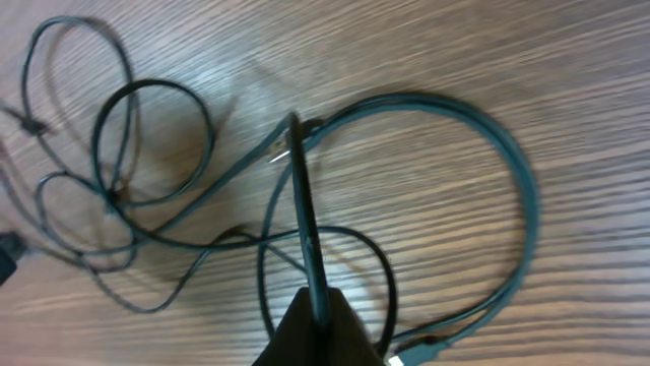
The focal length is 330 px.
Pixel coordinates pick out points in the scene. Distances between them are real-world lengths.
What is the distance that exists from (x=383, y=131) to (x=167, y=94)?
13.9cm

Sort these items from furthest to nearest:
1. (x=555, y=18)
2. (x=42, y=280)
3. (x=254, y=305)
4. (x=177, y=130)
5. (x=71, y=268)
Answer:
1. (x=42, y=280)
2. (x=71, y=268)
3. (x=254, y=305)
4. (x=177, y=130)
5. (x=555, y=18)

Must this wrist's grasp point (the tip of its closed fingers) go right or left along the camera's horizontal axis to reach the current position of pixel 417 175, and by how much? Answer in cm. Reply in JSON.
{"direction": "right", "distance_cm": 4.9}

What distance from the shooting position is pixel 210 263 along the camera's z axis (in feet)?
0.779

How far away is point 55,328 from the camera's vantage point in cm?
34.2

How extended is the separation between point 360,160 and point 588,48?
107 millimetres

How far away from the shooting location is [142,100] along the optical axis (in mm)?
217

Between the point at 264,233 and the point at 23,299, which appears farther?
the point at 23,299

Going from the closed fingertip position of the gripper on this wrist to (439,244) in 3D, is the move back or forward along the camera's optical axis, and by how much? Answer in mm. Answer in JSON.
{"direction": "forward", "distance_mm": 81}

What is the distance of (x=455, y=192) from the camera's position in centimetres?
16.5

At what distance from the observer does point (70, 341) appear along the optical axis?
13.36 inches

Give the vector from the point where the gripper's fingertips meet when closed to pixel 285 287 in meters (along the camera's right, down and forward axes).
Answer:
(-0.024, 0.035, 0.125)

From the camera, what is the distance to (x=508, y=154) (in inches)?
5.96

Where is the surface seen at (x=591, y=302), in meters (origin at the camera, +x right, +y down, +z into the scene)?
(0.130, 0.058, 0.157)

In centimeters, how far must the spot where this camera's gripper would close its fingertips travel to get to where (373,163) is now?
9.6

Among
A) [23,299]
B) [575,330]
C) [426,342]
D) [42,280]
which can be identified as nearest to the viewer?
[575,330]

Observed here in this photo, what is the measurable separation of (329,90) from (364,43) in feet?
0.094

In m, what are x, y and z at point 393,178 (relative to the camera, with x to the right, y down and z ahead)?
(0.038, -0.002, 0.174)

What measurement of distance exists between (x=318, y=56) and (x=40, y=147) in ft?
0.827

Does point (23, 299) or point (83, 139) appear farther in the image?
point (23, 299)

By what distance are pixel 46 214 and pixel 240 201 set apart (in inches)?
8.20

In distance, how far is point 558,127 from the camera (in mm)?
142

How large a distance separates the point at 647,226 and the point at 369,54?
5.67 inches

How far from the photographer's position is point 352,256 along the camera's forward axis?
0.641 ft

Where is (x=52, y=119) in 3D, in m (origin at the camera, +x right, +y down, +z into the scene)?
(-0.209, -0.049, 0.253)

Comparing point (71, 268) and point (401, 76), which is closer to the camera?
point (401, 76)

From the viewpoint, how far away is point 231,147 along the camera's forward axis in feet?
0.667
